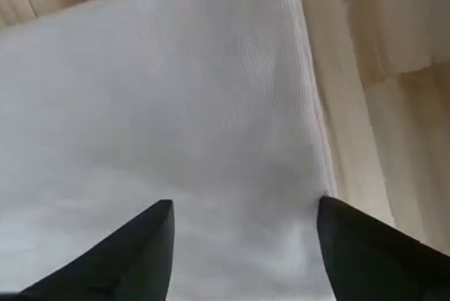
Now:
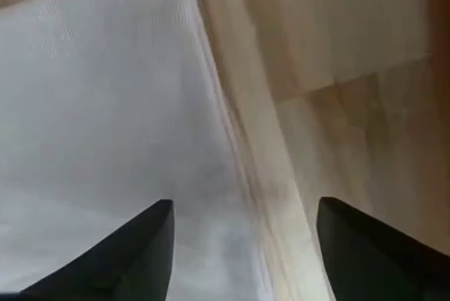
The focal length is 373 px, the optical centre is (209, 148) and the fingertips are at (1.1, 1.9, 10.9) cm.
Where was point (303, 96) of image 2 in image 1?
[395, 79]
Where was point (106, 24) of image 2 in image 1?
[202, 9]
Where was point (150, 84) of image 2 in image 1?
[242, 69]
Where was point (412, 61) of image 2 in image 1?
out of view
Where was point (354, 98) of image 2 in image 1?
out of view
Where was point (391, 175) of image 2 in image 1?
out of view
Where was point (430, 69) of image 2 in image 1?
out of view
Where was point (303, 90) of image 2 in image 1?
[396, 73]
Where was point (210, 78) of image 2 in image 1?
[305, 64]
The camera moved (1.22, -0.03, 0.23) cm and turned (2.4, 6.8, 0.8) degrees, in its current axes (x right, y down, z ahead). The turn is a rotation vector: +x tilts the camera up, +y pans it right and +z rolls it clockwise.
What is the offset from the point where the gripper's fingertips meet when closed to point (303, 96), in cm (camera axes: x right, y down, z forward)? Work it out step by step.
Match in image 1: (395, 79)
Lens distortion: small
Without the rotation = (395, 79) rotated by (-2.4, -6.8, -0.8) degrees = (341, 96)
Shift in x = 341 - 303 = 38 px
Pixels from centre = 341 - 209 = 132 px
Depth = (focal length * move right - pixels from centre * move ahead) / shift = (373 * 1.22 - 132 * 0.23) / 38 = (455.06 - 30.36) / 38 = 424.7 / 38 = 11.2 cm
Right of the camera = (x - centre x) * depth / focal length = (303 - 209) * 11.2 / 373 = 2.8 cm
Down from the camera = (y - centre y) * depth / focal length = (96 - 148) * 11.2 / 373 = -1.6 cm
From the fingertips = (right, down, depth) - fingertips = (2.8, -1.6, 11.2) - (1.1, 1.9, 10.9) = (1.7, -3.5, 0.3) cm
Between the fingers? no
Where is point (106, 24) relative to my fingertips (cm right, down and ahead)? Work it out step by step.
Match in image 1: (202, 9)
Lens distortion: small
Without the rotation = (202, 9) rotated by (-2.4, -6.8, -0.8) degrees = (156, 26)
Shift in x = 156 - 106 = 50 px
Pixels from centre = 156 - 209 = -53 px
Depth = (focal length * move right - pixels from centre * move ahead) / shift = (373 * 1.22 - (-53) * 0.23) / 50 = (455.06 - (-12.19)) / 50 = 467.25 / 50 = 9.3 cm
Right of the camera = (x - centre x) * depth / focal length = (106 - 209) * 9.3 / 373 = -2.6 cm
Down from the camera = (y - centre y) * depth / focal length = (24 - 148) * 9.3 / 373 = -3.1 cm
From the fingertips = (right, down, depth) - fingertips = (-2.6, -3.1, 9.3) - (1.1, 1.9, 10.9) = (-3.7, -5.0, -1.6) cm
Between the fingers? no
